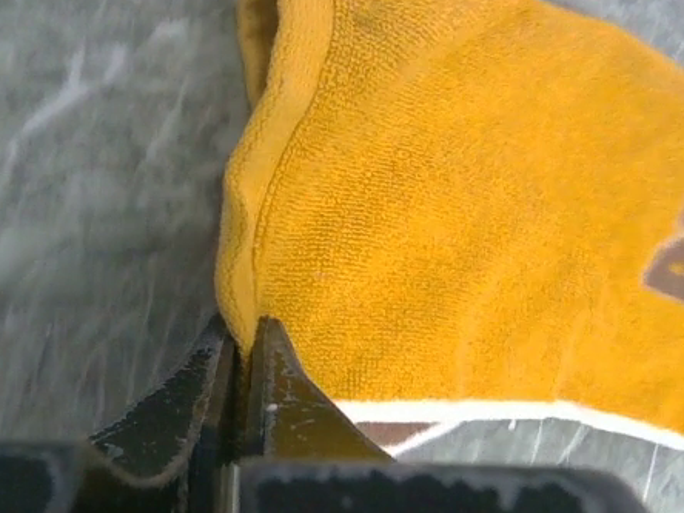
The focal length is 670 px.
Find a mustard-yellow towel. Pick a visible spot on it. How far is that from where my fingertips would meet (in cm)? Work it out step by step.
Where the fingertips would meet: pixel (251, 330), depth ≈ 14.9 cm
Mustard-yellow towel: pixel (527, 241), depth ≈ 20.9 cm
Ahead = object depth − fingertip depth = 20.9 − 14.9 = 6.0 cm
Right of the fingertips ≈ 8.5 cm
Down from the fingertips ≈ -2.1 cm
Distance = √(ahead² + right² + down²) = √(6.0² + 8.5² + (-2.1)²) = 10.6 cm
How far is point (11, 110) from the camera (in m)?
0.12
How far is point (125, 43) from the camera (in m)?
0.13
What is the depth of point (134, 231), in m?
0.14
